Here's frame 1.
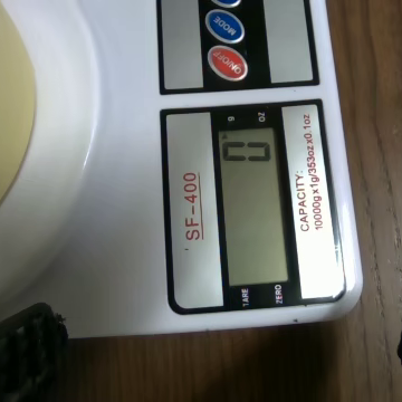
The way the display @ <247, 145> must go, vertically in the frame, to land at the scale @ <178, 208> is down.
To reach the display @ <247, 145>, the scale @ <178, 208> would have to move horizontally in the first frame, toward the right.
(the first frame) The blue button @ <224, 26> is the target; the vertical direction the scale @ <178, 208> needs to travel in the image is up.
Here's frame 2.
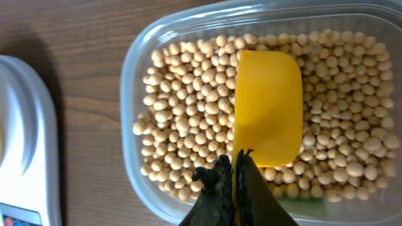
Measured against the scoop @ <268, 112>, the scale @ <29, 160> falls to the left in the image.
